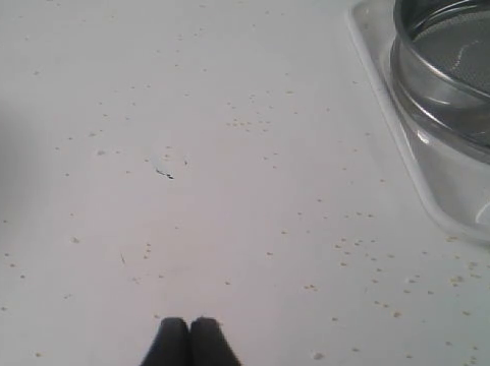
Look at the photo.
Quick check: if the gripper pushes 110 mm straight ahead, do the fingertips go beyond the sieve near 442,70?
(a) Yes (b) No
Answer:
b
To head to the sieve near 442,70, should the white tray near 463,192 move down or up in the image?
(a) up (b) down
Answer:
a
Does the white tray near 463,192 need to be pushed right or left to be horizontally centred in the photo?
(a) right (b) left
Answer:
b
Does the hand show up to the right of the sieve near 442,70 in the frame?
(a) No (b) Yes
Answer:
a
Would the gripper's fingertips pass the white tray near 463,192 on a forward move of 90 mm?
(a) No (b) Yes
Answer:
a
